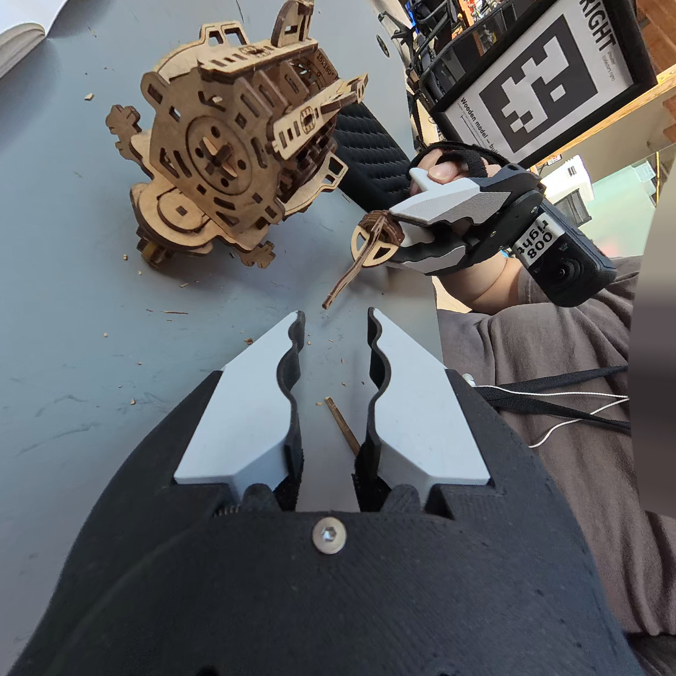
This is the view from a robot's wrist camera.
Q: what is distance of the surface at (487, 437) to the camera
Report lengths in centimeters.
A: Close to 7.2cm.
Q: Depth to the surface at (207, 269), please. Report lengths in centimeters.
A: Roughly 14.4cm.
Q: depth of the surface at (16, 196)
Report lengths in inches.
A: Approximately 3.9in.
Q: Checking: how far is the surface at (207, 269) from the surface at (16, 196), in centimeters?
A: It comes to 6.6cm.
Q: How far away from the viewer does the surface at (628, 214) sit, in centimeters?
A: Close to 361.8cm.
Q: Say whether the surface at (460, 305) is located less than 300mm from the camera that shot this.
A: Nope
